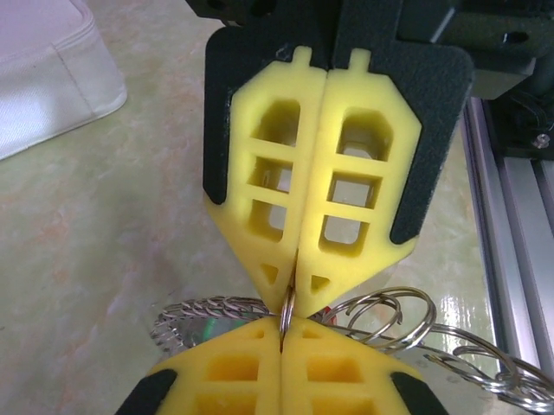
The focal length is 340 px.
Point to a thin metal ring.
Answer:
(287, 306)

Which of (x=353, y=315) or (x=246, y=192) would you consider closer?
(x=246, y=192)

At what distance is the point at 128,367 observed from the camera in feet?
0.714

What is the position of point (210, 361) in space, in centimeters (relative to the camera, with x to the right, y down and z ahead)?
(-1.4, 3.2, 7.0)

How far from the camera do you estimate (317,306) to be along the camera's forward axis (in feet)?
0.287

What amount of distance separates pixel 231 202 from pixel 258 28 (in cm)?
3.9

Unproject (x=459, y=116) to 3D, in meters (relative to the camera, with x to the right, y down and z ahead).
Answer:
(0.035, -0.018, 0.065)

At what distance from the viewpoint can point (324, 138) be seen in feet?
0.239

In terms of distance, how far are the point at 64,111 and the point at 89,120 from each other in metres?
0.027

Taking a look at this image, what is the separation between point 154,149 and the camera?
1.152 feet

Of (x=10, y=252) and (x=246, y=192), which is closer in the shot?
(x=246, y=192)

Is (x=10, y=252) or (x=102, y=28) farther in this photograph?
(x=102, y=28)

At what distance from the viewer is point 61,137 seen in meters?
0.376

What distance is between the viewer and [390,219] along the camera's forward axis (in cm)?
7.6

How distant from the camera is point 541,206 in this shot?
273mm

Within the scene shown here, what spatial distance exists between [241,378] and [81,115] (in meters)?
0.394

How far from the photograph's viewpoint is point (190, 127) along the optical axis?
37.0cm

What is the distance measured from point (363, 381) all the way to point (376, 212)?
34mm
